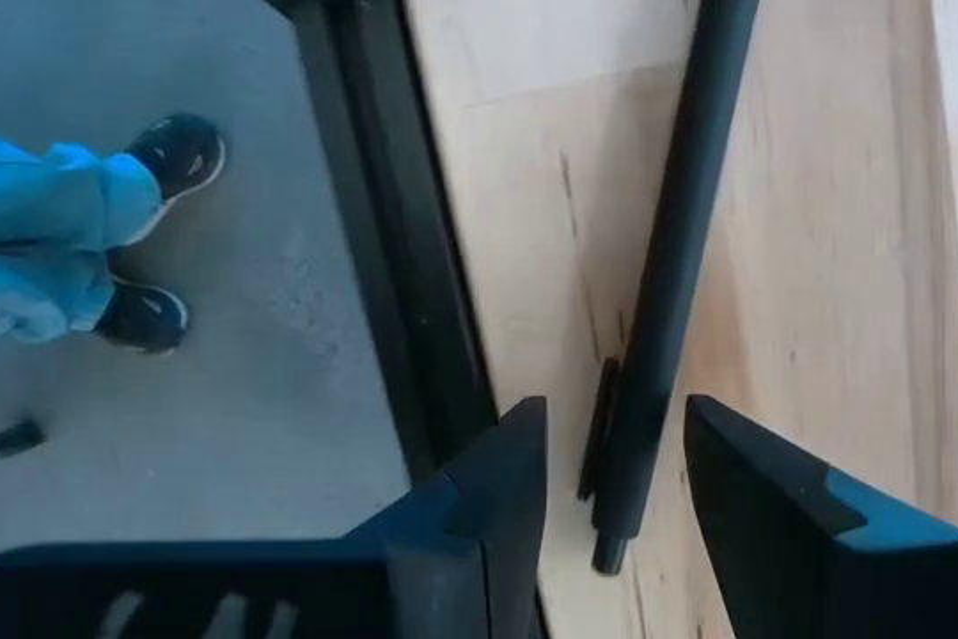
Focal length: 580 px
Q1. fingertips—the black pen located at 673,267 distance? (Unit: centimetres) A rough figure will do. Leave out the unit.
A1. 3

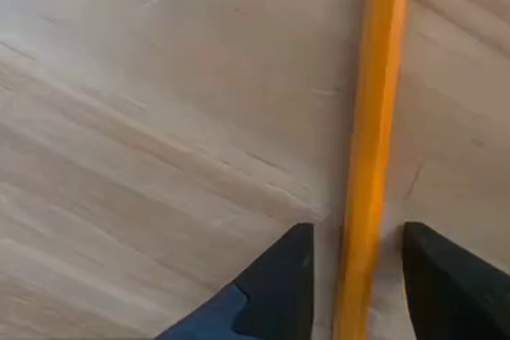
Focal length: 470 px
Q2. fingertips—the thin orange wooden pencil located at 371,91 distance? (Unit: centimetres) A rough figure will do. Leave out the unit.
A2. 4

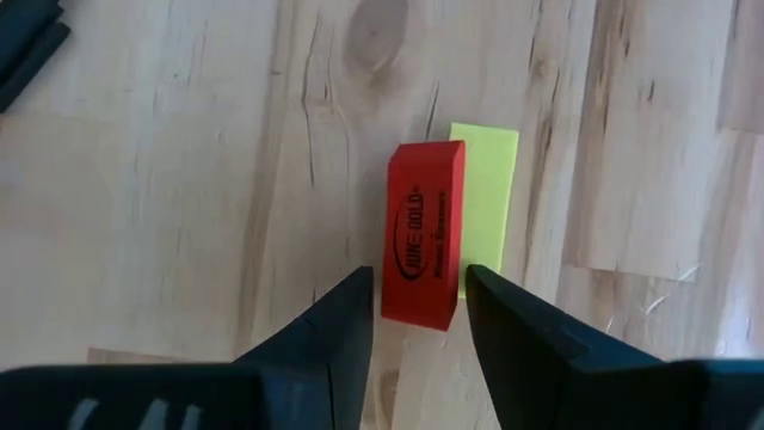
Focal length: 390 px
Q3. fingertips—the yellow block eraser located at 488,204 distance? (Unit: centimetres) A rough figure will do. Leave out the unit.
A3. 3

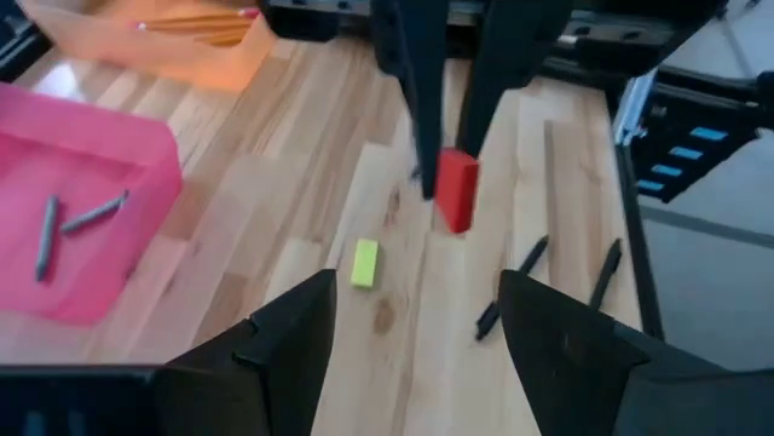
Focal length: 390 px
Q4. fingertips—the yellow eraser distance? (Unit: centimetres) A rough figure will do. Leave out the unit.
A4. 28

